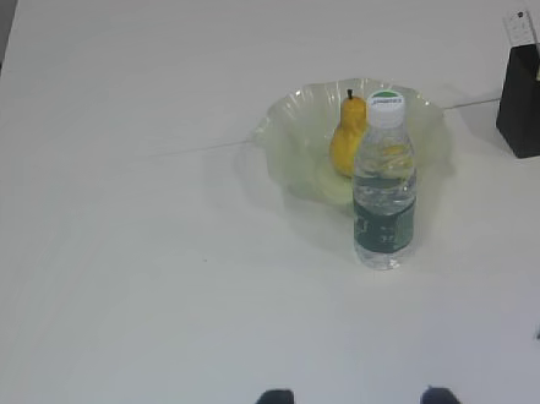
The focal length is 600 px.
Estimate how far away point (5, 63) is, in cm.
89.2
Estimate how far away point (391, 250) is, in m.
0.581
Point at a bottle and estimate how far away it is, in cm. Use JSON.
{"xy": [383, 180], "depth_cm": 52.4}
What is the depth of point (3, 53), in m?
1.175
